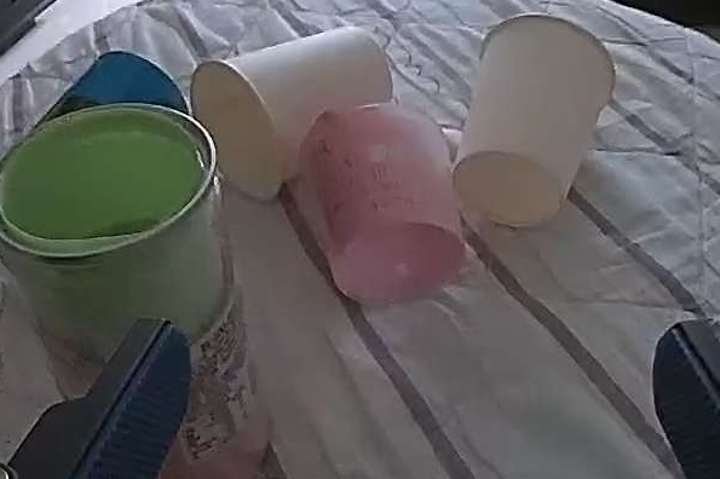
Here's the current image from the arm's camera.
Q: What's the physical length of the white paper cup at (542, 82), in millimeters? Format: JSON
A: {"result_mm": 104}
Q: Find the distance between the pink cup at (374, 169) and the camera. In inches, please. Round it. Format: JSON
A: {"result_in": 12}
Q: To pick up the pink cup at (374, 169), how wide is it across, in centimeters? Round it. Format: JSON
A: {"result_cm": 5}
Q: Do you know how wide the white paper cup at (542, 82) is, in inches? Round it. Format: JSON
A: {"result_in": 2}
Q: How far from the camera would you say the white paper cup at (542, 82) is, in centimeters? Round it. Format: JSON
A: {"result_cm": 35}
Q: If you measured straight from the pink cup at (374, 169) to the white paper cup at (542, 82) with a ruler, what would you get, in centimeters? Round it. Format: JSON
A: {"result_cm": 10}
